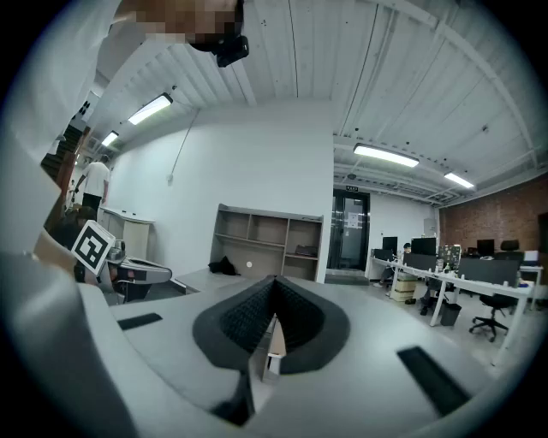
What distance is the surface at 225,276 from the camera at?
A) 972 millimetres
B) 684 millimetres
A) 972 millimetres
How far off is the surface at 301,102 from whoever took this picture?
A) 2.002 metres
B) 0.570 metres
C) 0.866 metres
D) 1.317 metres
D) 1.317 metres
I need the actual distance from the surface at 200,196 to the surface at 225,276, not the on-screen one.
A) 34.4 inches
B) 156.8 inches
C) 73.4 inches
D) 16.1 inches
A) 34.4 inches
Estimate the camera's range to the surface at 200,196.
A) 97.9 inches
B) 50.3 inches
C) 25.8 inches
B) 50.3 inches
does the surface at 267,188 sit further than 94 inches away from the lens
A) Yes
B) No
B) No
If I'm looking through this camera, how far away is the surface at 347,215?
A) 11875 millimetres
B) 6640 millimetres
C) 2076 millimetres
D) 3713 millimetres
D) 3713 millimetres
